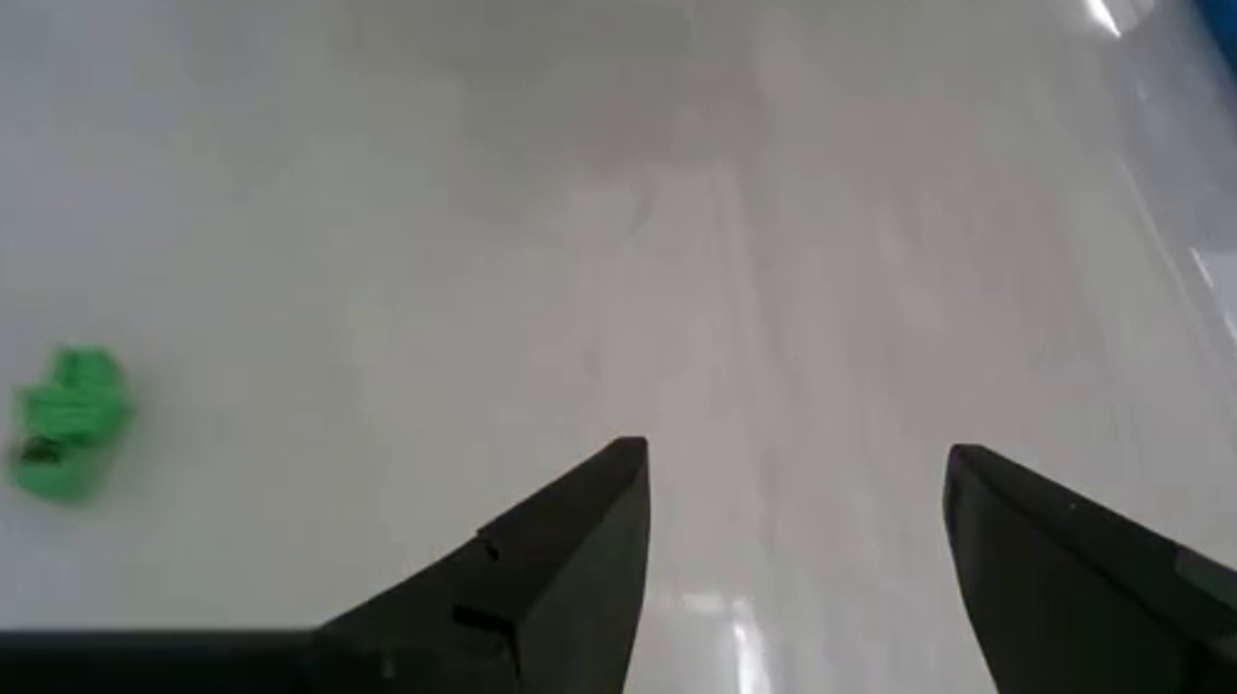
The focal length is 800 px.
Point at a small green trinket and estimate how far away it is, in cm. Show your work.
Location: (74, 408)
Endpoints: (30, 491), (102, 349)
Apparent span = √((102 - 30)² + (491 - 349)²) = 159 px
True span ≈ 3.5 cm
Distance from the camera = focal length · true span / apparent span = 800 · 3.5 / 159 = 17.6 cm
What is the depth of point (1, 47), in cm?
23.9
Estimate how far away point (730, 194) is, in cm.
28.4
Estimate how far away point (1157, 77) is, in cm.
38.9
